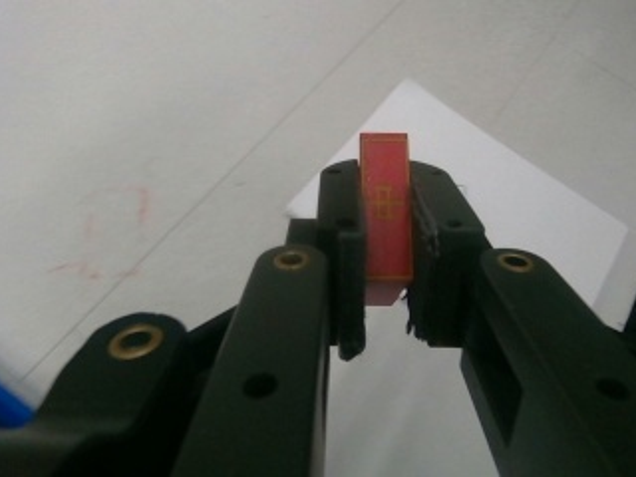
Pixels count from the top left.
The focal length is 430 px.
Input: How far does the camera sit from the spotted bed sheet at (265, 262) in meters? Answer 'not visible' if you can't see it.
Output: not visible
